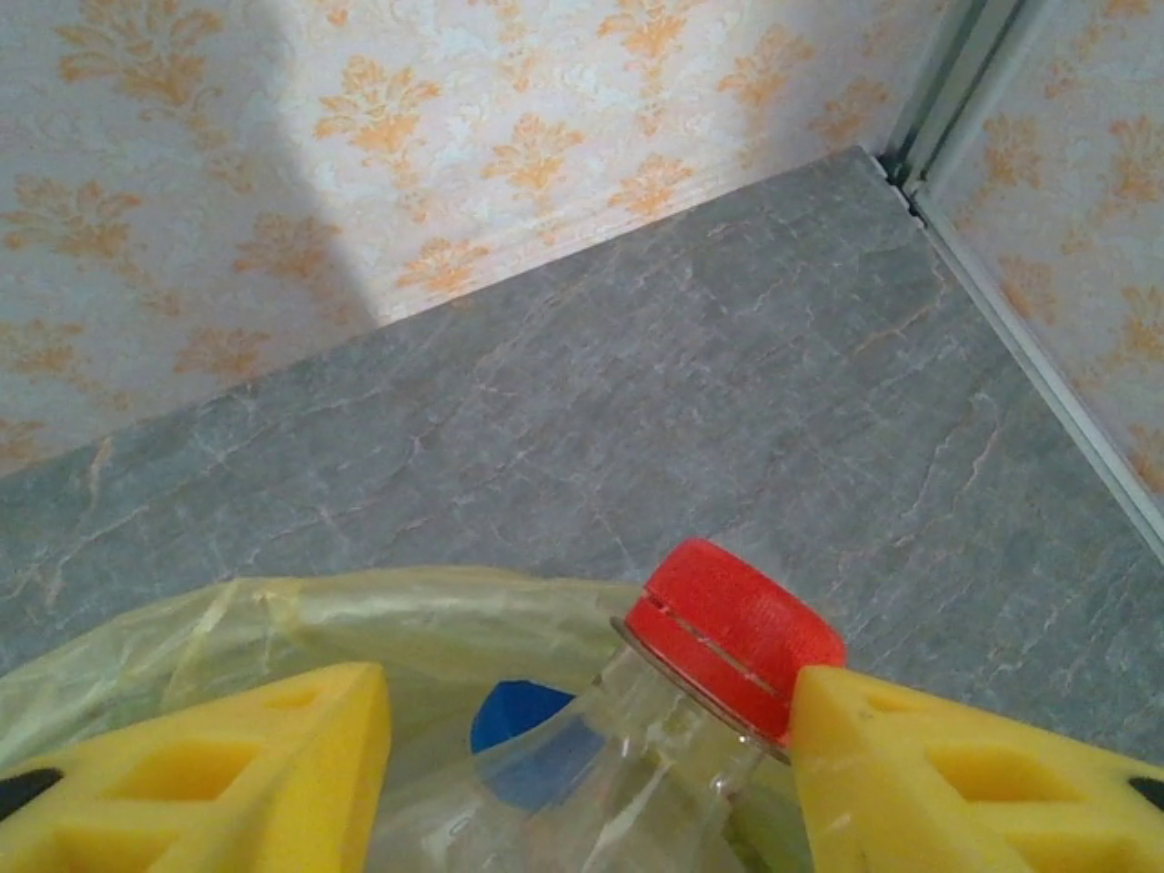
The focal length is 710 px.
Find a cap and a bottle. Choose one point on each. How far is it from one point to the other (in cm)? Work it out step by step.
Cap: at (710, 617), depth: about 9.3 cm
Bottle: at (624, 782), depth: about 10.5 cm
Gap across the image: about 3.0 cm
Depth gap = 10.5 - 9.3 = 1.2 cm
Straight-line distance = sqrt(gap across the image^2 + depth gap^2) = sqrt(3.0^2 + 1.2^2) = 3.2 cm
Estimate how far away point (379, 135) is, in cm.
33.9
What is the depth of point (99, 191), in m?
0.306
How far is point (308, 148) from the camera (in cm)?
32.9
